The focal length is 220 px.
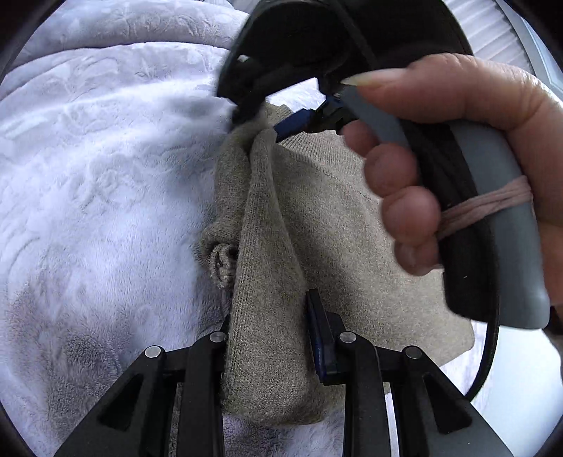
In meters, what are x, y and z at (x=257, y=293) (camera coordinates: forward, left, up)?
(0.086, 0.010, -0.021)

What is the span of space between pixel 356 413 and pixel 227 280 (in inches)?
2.72

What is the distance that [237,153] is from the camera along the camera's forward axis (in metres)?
0.119

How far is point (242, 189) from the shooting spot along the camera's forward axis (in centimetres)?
10.8

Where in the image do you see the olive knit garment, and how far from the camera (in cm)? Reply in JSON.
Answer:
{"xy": [317, 218], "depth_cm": 14.8}

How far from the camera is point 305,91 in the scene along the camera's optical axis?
10.81 inches

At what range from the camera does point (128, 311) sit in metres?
0.071

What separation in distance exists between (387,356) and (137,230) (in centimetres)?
11.9

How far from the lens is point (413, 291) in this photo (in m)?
0.186

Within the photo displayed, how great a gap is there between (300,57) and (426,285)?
252 mm

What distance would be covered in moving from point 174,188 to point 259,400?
110 mm

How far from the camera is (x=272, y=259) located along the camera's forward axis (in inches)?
3.83

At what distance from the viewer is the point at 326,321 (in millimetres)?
85

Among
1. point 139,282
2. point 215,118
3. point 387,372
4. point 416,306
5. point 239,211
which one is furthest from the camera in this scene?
point 416,306

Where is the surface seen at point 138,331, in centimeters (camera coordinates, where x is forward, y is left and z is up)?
(7.0, 6.0, -3.8)

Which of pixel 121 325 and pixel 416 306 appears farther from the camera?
pixel 416 306

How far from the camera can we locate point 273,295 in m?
0.091

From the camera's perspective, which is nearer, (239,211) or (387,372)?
(387,372)
